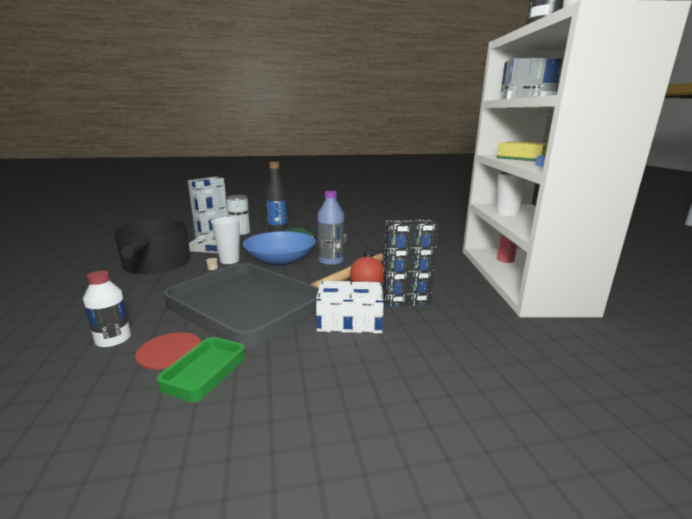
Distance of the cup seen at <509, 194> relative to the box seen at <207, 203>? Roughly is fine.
around 84 centimetres
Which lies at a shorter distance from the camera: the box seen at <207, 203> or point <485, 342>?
point <485, 342>
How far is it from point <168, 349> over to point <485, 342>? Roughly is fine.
around 55 centimetres
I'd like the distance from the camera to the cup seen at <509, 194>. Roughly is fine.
around 90 centimetres
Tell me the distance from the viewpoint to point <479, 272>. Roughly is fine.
around 98 centimetres
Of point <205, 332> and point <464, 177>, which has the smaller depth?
point <205, 332>
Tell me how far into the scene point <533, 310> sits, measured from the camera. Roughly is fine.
around 76 centimetres
